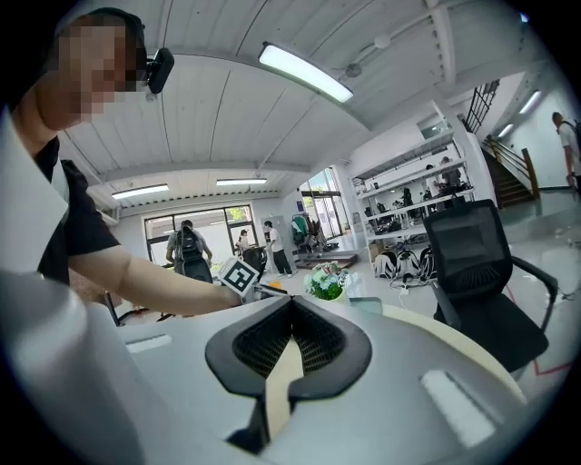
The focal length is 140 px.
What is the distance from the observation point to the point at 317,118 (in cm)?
198.2

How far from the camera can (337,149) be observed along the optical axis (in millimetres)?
3020

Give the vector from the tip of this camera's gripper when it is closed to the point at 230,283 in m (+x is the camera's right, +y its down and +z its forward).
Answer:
(-0.129, 0.066, 0.167)

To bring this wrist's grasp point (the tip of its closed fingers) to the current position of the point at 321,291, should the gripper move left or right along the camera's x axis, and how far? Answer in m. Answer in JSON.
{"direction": "right", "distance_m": 0.099}

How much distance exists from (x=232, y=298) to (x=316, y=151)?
3.571 meters

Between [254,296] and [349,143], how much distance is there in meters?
3.552

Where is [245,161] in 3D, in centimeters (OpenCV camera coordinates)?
(-103.3, -151.2, 277.1)

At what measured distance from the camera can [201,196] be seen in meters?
3.779

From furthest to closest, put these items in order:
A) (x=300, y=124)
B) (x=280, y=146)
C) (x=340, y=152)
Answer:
(x=340, y=152) → (x=280, y=146) → (x=300, y=124)

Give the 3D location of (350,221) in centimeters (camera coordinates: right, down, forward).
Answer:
(289.0, -41.3, 646.5)

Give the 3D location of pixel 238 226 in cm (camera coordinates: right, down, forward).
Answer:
(-187.6, -10.2, 458.6)

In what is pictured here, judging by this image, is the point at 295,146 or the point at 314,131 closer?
the point at 314,131

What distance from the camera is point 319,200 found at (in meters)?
5.963

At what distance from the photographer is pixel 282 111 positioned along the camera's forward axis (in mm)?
1701

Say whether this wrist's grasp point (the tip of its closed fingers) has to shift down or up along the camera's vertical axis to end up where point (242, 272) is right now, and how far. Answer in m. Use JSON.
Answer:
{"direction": "down", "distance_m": 0.043}

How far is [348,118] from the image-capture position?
1865 millimetres

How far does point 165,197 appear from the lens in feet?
9.873

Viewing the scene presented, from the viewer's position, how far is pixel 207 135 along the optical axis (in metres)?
1.728

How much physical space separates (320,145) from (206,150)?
7.849 ft

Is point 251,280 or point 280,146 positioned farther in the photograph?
point 280,146

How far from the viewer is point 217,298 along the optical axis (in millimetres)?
275

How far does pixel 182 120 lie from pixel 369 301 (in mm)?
2631

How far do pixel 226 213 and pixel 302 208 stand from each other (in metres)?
2.931

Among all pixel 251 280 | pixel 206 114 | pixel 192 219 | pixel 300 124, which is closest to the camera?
pixel 251 280

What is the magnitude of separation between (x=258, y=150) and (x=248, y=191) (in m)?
2.171

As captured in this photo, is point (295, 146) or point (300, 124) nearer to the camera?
point (300, 124)

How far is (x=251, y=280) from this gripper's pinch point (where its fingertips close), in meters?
0.214
